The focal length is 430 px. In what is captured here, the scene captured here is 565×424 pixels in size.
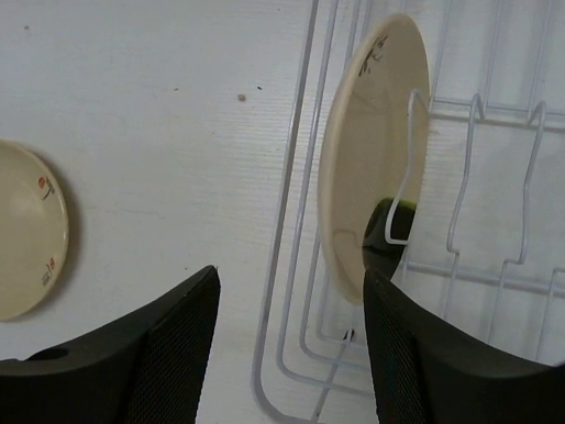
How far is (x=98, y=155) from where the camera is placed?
0.37 meters

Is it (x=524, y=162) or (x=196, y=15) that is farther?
(x=196, y=15)

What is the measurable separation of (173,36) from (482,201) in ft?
0.88

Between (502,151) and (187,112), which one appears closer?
(502,151)

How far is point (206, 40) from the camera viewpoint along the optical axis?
1.135 feet

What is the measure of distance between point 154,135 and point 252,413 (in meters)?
0.23

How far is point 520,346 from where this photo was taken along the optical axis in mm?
280

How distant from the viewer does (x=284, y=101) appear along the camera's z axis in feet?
1.08

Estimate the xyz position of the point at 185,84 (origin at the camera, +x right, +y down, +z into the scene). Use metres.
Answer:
(-0.077, -0.101, 0.350)

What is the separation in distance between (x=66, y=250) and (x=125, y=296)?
6.1 cm

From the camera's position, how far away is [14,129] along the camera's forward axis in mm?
390

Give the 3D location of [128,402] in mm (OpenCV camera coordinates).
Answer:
(-27, 33, 74)

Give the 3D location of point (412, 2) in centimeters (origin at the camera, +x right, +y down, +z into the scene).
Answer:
(9.3, -15.0, 30.7)

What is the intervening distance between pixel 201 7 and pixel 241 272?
0.21 m

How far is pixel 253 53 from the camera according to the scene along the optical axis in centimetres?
33.6

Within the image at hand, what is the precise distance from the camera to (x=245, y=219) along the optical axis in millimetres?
334

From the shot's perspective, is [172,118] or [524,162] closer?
[524,162]

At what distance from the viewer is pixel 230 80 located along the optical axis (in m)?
0.34

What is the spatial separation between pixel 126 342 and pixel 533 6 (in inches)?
13.00

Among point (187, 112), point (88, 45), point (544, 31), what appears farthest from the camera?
point (88, 45)

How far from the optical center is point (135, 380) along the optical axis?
77mm

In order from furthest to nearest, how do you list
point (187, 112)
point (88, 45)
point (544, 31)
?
point (88, 45), point (187, 112), point (544, 31)

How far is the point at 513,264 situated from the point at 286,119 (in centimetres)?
19.3
